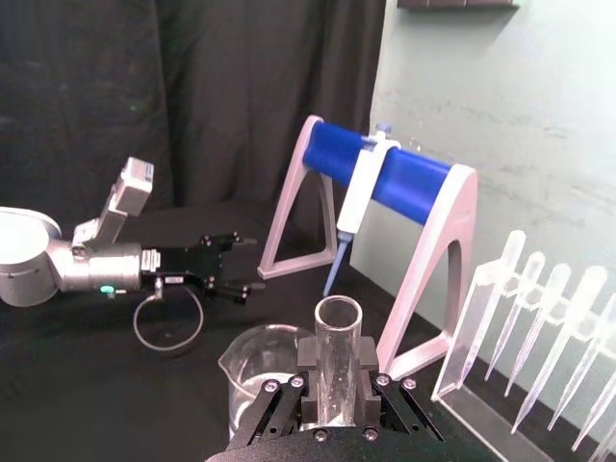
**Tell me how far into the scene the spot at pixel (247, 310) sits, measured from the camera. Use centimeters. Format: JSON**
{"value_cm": 57.9}

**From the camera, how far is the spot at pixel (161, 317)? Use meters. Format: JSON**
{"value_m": 0.541}

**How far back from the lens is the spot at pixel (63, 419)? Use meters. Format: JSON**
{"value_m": 0.390}

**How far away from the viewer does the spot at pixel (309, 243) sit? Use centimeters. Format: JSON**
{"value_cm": 79.3}

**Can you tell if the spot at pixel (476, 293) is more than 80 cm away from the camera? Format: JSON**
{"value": false}

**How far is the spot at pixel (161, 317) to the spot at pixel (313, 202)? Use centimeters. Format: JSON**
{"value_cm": 58.8}

